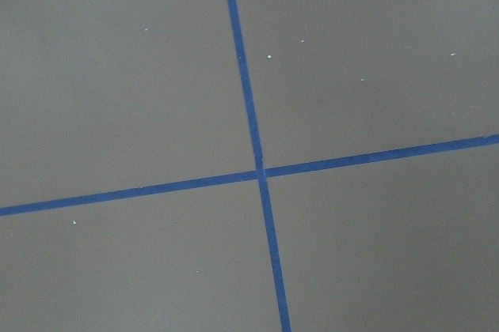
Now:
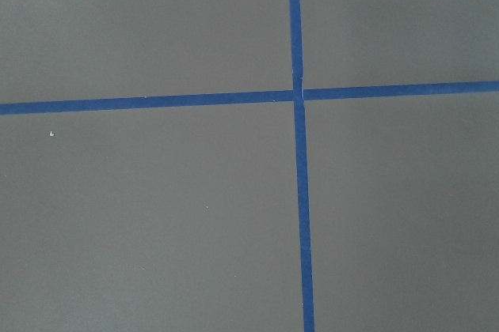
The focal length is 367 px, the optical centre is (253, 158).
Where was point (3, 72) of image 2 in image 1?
[36, 178]
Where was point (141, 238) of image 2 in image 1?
[147, 300]
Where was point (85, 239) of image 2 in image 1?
[105, 304]
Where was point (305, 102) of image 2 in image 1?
[267, 179]
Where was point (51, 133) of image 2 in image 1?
[74, 222]
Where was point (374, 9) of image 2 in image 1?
[315, 97]
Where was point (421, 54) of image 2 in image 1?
[360, 129]
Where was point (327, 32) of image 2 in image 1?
[279, 120]
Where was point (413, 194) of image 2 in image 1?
[368, 248]
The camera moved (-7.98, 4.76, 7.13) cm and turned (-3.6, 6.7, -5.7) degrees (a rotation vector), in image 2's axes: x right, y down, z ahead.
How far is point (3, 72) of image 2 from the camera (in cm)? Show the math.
Same point in image 1: (36, 178)
Lens distortion: small
Corrected for the turn = (36, 178) rotated by (3.6, -6.7, 5.7) degrees = (-26, 130)
Shift in y = 130 − 72 = 58 px
Pixels from centre = 130 − 158 = -28 px
Depth = (focal length × move down − pixels from centre × move ahead) ÷ shift = (367 × 4.76 − (-28) × 7.13) ÷ 58 = (1746.92 − (-199.64)) ÷ 58 = 1946.56 ÷ 58 = 33.6 cm
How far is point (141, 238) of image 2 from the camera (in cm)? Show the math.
Same point in image 1: (147, 300)
Lens distortion: small
Corrected for the turn = (147, 300) rotated by (3.6, -6.7, 5.7) degrees = (89, 266)
Shift in x = 89 − 141 = -52 px
Pixels from centre = 89 − 253 = -164 px
Depth = (focal length × move right − pixels from centre × move ahead) ÷ shift = (367 × (-7.98) − (-164) × 7.13) ÷ (-52) = (-2928.66 − (-1169.32)) ÷ (-52) = -1759.34 ÷ (-52) = 33.8 cm
